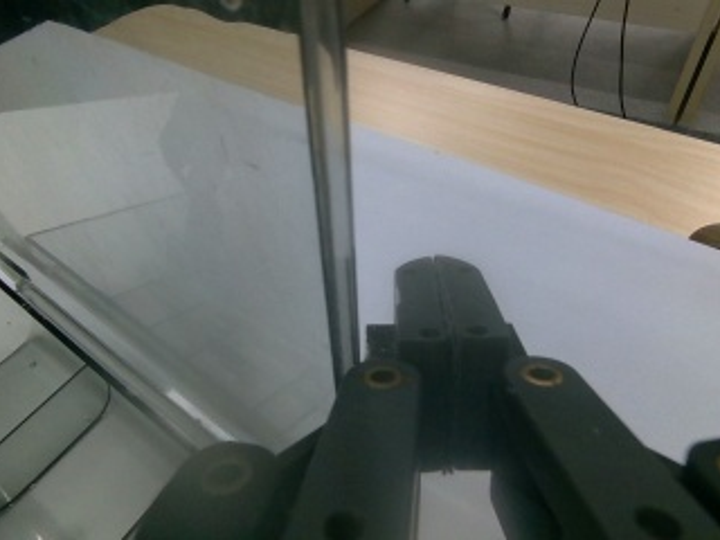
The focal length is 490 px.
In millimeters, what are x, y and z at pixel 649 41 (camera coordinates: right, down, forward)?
(775, -612, 1252)

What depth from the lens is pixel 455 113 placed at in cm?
31.9

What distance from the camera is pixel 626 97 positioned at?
1.23 meters

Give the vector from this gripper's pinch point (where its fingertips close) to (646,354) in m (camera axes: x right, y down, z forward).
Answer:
(0.090, 0.025, 0.062)

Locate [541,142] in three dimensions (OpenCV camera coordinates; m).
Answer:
(0.110, -0.077, 0.290)

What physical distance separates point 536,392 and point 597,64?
60.48 inches

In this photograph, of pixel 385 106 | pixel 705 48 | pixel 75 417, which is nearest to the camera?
pixel 75 417

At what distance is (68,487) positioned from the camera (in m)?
0.17

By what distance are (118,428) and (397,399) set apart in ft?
0.52

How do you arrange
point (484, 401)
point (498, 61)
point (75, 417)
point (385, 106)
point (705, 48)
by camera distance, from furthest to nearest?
point (498, 61) > point (705, 48) > point (385, 106) > point (75, 417) > point (484, 401)

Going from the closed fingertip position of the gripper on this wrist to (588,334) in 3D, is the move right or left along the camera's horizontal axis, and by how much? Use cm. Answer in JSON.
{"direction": "right", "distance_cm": 7.2}

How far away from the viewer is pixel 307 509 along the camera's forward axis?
5.0 cm

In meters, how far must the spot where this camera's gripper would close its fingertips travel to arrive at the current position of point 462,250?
0.11

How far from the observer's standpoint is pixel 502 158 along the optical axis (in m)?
0.29

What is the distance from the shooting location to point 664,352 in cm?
17.3

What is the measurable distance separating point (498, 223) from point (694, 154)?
141 mm

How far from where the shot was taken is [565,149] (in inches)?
11.17

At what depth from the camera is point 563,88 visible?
130.9 centimetres

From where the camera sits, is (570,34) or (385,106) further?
(570,34)

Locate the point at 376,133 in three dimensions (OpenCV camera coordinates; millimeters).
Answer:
(10, -78, 278)

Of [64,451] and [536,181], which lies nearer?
[64,451]

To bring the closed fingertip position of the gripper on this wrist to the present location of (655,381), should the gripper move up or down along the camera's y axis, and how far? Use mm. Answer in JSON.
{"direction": "down", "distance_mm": 33}

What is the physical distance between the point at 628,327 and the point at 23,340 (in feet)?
0.82

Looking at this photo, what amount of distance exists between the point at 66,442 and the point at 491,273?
0.574 feet

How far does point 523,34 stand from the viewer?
1508 millimetres

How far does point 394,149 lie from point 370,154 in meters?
0.01
